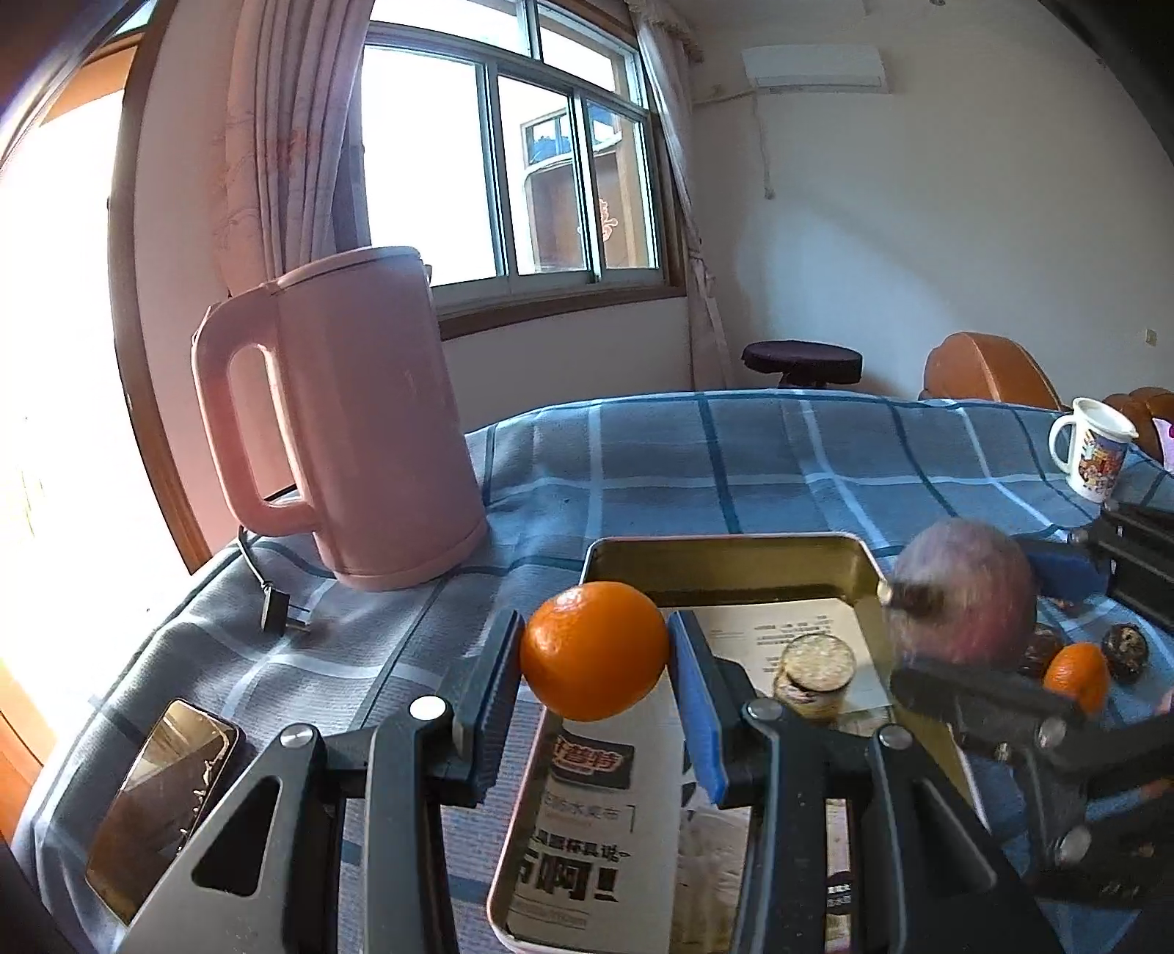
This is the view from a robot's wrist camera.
1. To stretch a string straight from the camera to one object, which needs the longer string, the tall pink kettle at 348,332 or the orange at 596,641?
the tall pink kettle
2. Assuming they are the same real size, which would fill less of this camera's frame, the orange at 596,641 or the tall pink kettle at 348,332?
the tall pink kettle
3. If x runs from the photo's left edge rightward, is the orange at 596,641's x minus the tall pink kettle at 348,332's x negative?
no
4. If the orange at 596,641 and the tall pink kettle at 348,332 were both pushed rightward across the camera's view, which of the tall pink kettle at 348,332 or the orange at 596,641 would be in the lead?
the orange
